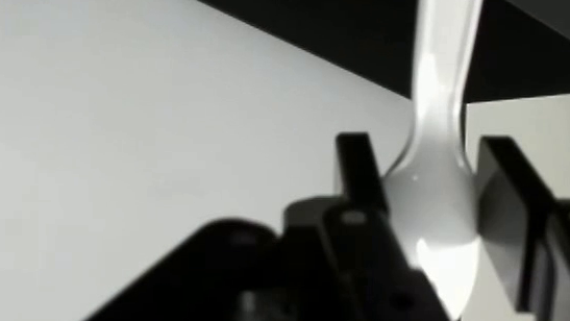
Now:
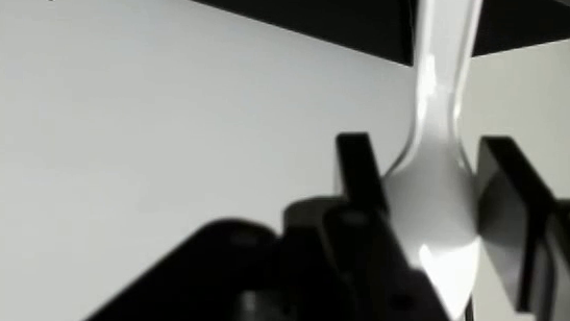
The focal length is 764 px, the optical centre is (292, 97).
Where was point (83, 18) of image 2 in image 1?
[122, 17]
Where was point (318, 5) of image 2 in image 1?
[340, 33]
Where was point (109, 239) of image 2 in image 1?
[118, 221]
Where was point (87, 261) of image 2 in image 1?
[95, 239]
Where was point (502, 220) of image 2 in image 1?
on the gripper
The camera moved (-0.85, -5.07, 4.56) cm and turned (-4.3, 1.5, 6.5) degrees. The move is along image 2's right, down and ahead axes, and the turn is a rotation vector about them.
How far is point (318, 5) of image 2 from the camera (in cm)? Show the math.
In image 1: (340, 33)
Lens distortion: small
Corrected for the turn = (340, 33) rotated by (4.3, -1.5, -6.5) degrees = (309, -29)
Parallax in y = -29 - 5 = -34 px
Pixels from centre = -29 - 97 = -126 px
Depth = (focal length · move down - pixels from centre · move ahead) / parallax = (764 · (-5.07) - (-126) · 4.56) / (-34) = (-3873.48 - (-574.56)) / (-34) = -3298.92 / (-34) = 97.0 cm
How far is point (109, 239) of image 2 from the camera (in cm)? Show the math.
In image 1: (118, 221)
Lens distortion: small
Corrected for the turn = (118, 221) rotated by (4.3, -1.5, -6.5) degrees = (111, 183)
Parallax in y = 183 - 239 = -56 px
Pixels from centre = 183 - 97 = 86 px
Depth = (focal length · move down - pixels from centre · move ahead) / parallax = (764 · (-5.07) - 86 · 4.56) / (-56) = (-3873.48 - 392.16) / (-56) = -4265.64 / (-56) = 76.2 cm
